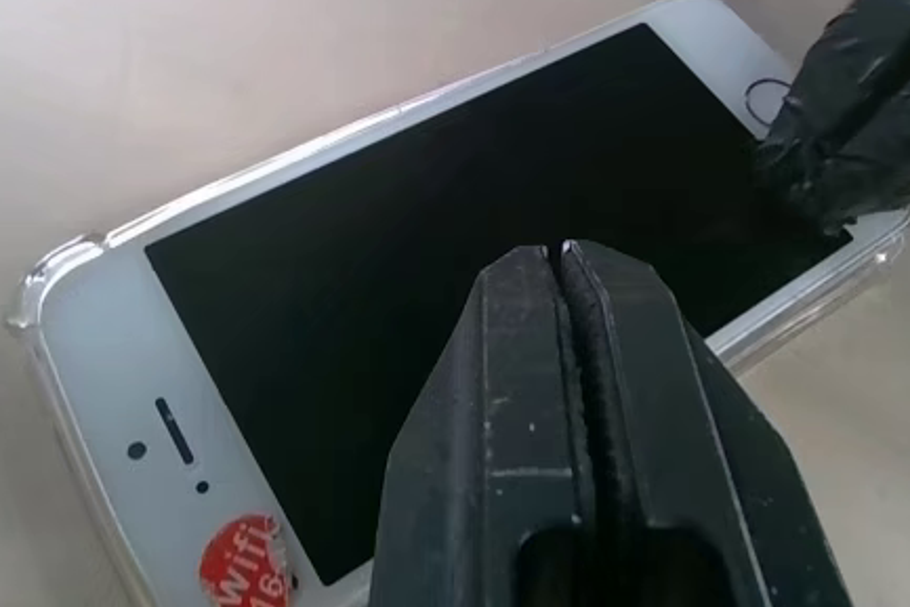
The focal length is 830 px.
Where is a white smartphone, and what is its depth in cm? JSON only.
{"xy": [238, 347], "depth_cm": 10.7}
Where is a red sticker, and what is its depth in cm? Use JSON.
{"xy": [242, 572], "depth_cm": 9.4}
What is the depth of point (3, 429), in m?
0.105
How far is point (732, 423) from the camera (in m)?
0.064
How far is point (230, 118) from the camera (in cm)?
13.3
